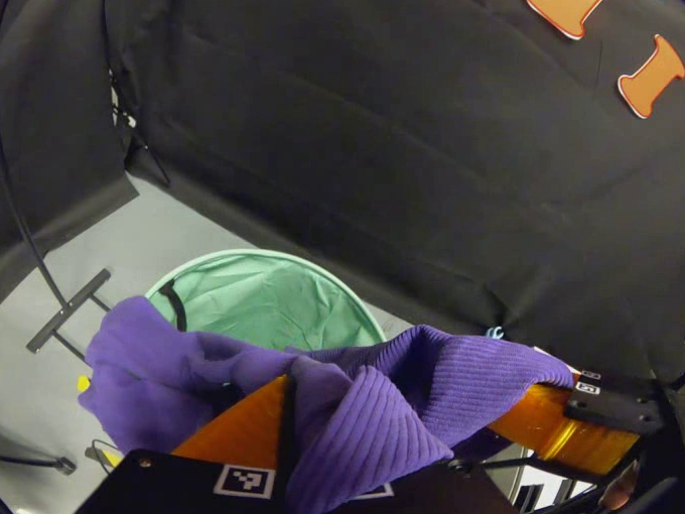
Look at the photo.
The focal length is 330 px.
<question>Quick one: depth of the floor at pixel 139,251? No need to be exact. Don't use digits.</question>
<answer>Sixty-five centimetres</answer>
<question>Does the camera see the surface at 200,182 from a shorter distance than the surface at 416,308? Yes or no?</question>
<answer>Yes</answer>
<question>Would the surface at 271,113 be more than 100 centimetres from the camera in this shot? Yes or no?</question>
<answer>No</answer>
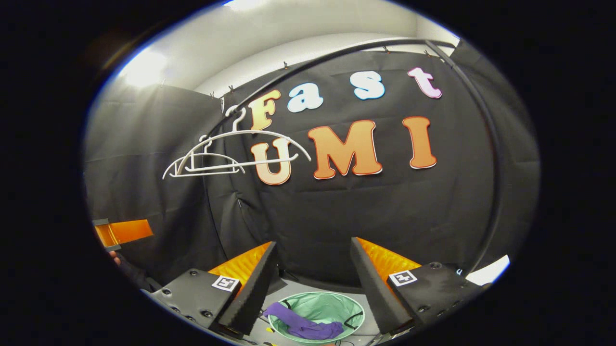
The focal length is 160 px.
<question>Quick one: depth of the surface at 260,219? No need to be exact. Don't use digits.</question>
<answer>One hundred ten centimetres</answer>
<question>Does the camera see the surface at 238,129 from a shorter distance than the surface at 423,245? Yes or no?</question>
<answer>No</answer>
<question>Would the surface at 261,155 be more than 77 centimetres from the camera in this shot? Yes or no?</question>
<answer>Yes</answer>
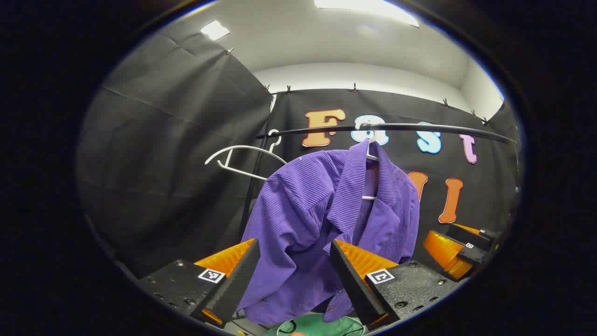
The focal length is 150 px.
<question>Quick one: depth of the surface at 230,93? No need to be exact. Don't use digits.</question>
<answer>Seventy centimetres</answer>
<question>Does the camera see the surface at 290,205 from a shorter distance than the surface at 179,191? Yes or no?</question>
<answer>Yes</answer>
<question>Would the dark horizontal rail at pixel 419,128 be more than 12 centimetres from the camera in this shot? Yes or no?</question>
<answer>Yes</answer>
